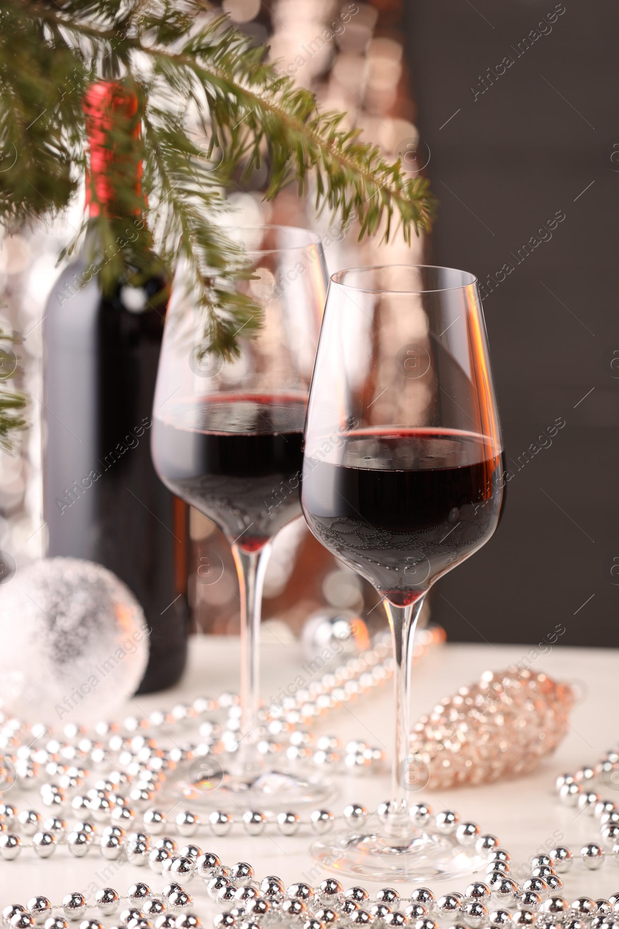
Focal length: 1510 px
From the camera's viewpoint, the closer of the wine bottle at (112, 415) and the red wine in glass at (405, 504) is the red wine in glass.
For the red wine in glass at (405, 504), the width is 8.0 cm.
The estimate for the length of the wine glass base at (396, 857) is 7.2 cm.
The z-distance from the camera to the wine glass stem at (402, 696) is 63.4 cm.
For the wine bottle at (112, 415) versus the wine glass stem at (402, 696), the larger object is the wine bottle.
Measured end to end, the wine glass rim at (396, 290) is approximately 6.0 cm.
